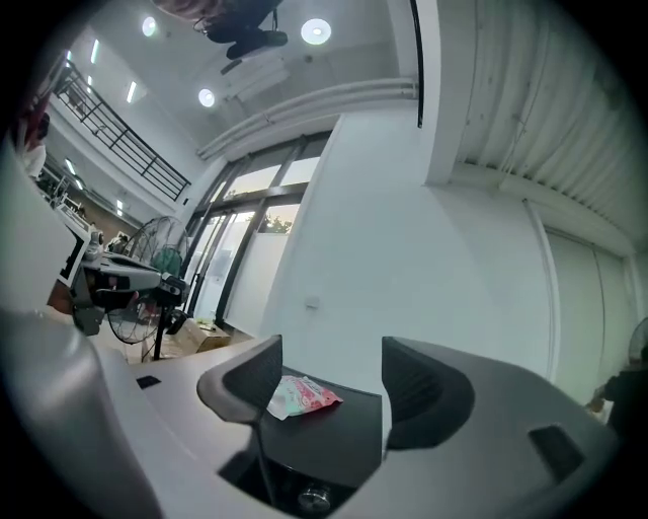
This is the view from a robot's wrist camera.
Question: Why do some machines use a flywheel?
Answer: A flywheel stores rotational energy, which helps keep the machine's speed steady.

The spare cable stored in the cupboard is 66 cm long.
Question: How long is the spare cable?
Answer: 66 cm

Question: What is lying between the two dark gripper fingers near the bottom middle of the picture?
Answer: It is a soft plastic packet in pink and white.

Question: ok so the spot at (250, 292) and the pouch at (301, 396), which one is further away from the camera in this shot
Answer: The spot at (250, 292)

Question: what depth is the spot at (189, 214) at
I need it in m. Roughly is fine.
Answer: Roughly 3.3 m

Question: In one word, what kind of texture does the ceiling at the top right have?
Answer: Corrugated

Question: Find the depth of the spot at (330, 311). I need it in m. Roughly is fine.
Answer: Roughly 1.1 m

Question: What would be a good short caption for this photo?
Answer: Gripper's fisheye view of a bright workspace

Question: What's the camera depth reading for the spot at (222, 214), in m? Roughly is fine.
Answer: Roughly 2.7 m

